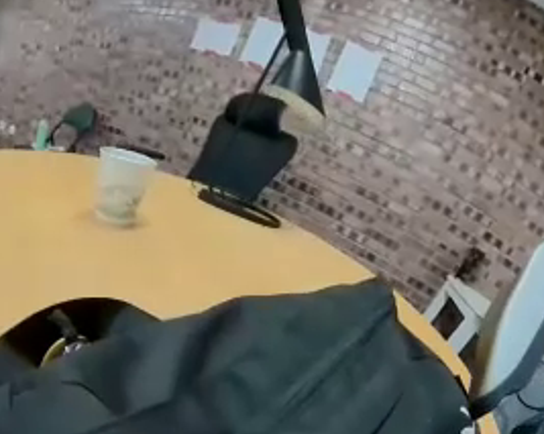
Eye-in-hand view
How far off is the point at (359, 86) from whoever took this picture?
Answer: 1.77 meters
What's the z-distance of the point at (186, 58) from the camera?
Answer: 2.07 meters
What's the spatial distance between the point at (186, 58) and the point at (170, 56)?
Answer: 0.14 meters
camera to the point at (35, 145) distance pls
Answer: 2.02 meters
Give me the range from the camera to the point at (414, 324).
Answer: 0.50 meters
